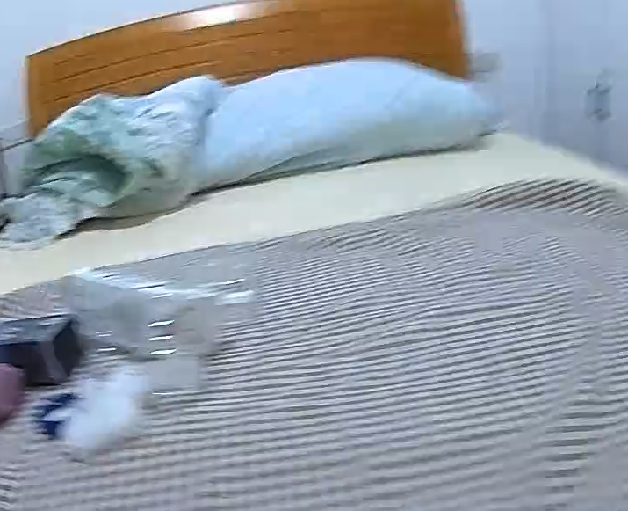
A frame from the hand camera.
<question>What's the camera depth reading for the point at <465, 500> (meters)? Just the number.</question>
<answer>0.35</answer>
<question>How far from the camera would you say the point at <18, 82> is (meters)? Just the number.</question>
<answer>1.93</answer>
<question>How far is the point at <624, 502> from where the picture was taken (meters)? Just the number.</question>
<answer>0.31</answer>
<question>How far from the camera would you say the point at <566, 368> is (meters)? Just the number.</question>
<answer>0.49</answer>
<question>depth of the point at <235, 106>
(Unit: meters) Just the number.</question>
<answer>1.55</answer>
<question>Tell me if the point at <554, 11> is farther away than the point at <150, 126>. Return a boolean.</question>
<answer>true</answer>
